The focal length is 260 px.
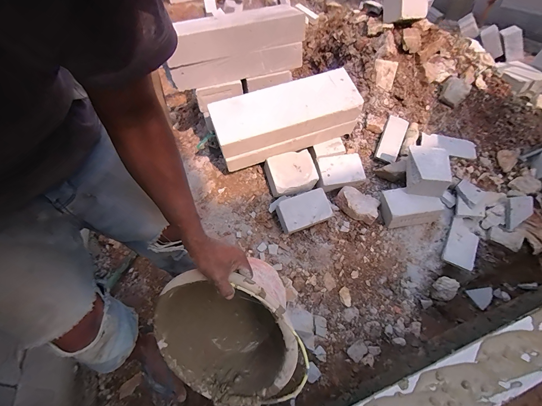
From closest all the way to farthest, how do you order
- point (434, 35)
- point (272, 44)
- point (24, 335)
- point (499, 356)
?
point (24, 335), point (499, 356), point (272, 44), point (434, 35)

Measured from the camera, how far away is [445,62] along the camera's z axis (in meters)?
1.44

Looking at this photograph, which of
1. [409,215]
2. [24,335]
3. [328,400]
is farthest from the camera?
[409,215]

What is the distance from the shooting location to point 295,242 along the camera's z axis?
1155 mm

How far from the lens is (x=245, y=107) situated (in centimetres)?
109.5

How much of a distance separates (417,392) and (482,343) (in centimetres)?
19.5

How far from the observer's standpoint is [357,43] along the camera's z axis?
4.725 ft

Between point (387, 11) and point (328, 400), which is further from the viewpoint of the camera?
point (387, 11)

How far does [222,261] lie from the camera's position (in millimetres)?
454

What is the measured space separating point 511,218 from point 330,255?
0.83m

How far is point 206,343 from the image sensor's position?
0.62m

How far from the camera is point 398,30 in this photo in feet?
4.42

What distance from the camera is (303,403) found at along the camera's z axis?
2.874 ft

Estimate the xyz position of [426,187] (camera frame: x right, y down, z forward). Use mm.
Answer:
(628, -63, 1066)

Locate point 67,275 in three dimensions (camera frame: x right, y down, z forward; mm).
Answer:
(-360, 128, 467)

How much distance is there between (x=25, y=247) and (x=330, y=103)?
1.03 meters

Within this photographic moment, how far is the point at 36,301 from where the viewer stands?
1.381 feet

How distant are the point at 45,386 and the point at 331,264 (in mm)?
985

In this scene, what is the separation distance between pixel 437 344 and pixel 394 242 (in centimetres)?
39.3

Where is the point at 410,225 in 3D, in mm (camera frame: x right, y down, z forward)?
(610, 99, 1154)

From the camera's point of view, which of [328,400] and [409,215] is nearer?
[328,400]

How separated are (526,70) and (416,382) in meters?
2.39

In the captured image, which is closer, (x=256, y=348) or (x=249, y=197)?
(x=256, y=348)
